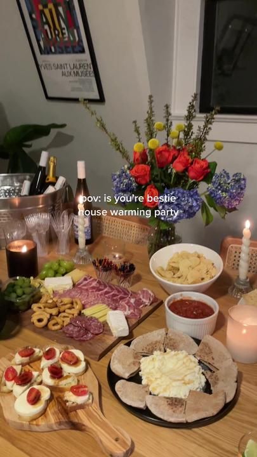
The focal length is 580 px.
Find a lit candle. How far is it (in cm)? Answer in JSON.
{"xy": [245, 252], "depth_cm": 162.0}
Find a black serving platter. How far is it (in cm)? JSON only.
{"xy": [157, 419], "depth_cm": 125.2}
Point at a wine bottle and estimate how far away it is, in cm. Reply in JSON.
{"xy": [86, 204], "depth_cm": 207.5}
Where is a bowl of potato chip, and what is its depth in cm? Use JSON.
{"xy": [186, 267], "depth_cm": 164.2}
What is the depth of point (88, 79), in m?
2.50
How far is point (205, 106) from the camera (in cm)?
247.5
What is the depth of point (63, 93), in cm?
266.0
